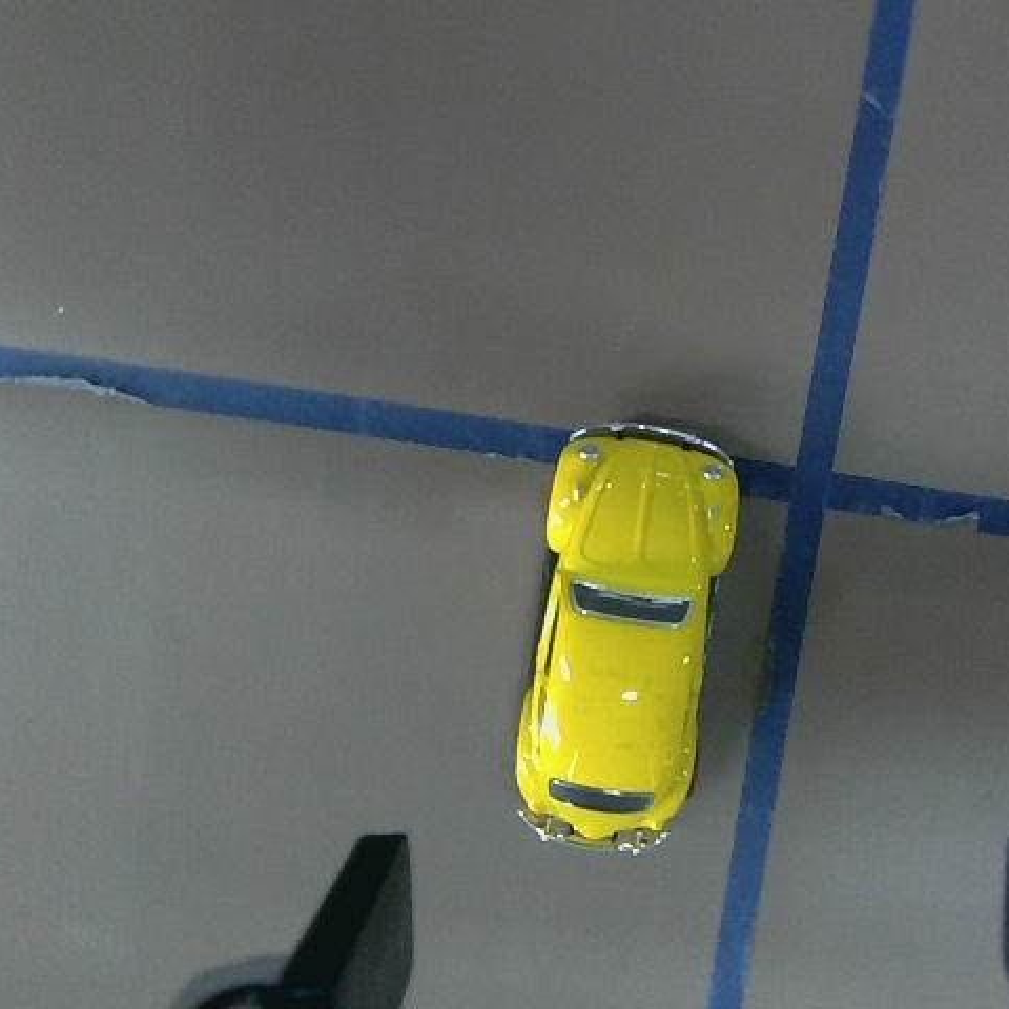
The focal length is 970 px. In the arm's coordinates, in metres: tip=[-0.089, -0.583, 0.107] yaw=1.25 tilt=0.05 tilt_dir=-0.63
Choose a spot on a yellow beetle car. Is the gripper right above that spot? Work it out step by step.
Yellow beetle car: pixel (642, 524)
Spot straight below the gripper: (682, 698)
Error right in the image ≈ -0.009 m
Error up in the image ≈ 0.042 m
Image right, in the arm's axes = (cos(yaw), sin(yaw)) = (cos(1.25), sin(1.25)) = (0.315, 0.949)
Image up, in the arm's axes = (-sin(yaw), cos(yaw)) = (-0.949, 0.315)
Move = error right · image right + error up · image up = -0.009 · (0.315, 0.949) + 0.042 · (-0.949, 0.315) = (-0.043, 0.005) m
Goal = tip + move = (-0.089, -0.583) + (-0.043, 0.005) = (-0.132, -0.578) m
Distance to move = √((-0.043)² + 0.005²) = 0.043 m
Lined up (within 0.02 m)? 0.043 ≥ 0.02, so no
